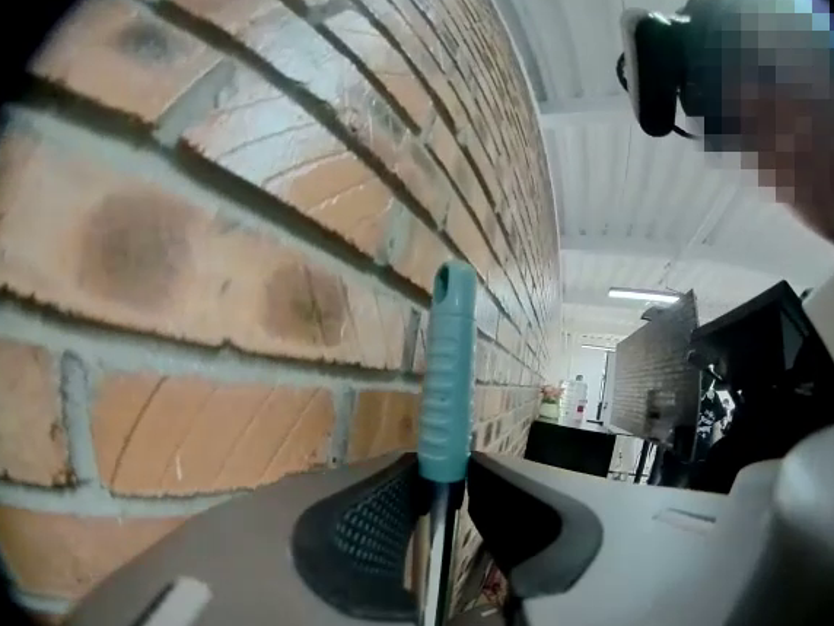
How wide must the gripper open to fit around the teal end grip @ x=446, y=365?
2.2 centimetres

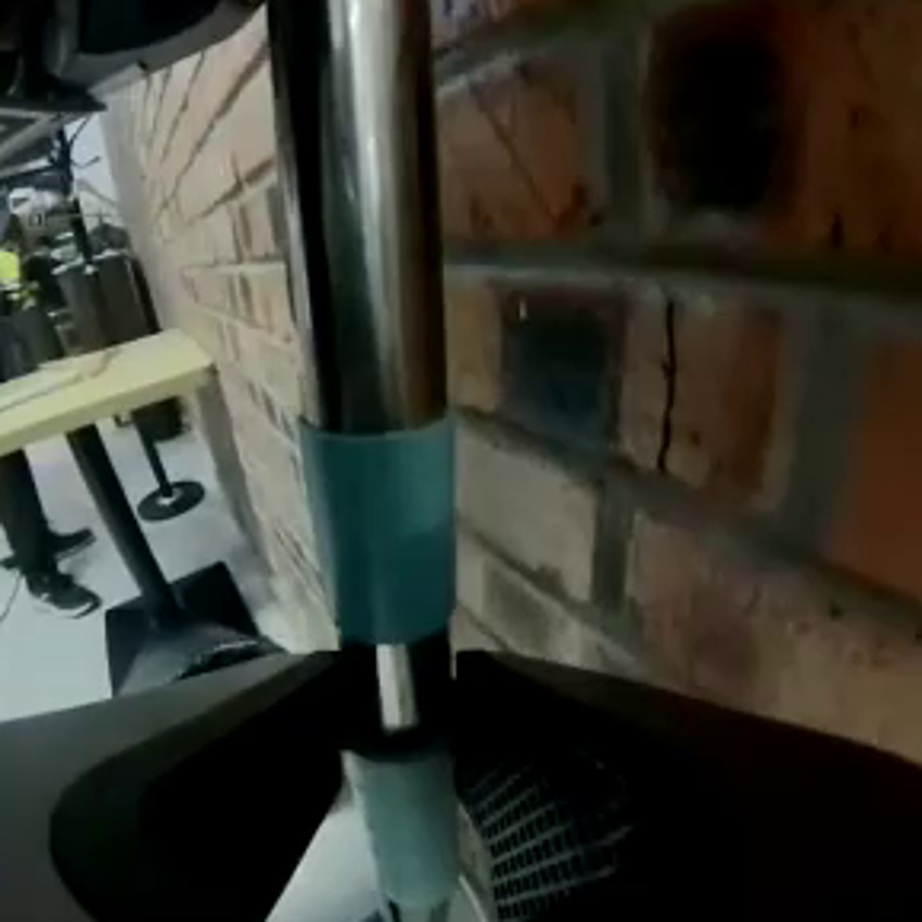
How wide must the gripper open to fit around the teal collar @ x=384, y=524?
2.6 centimetres

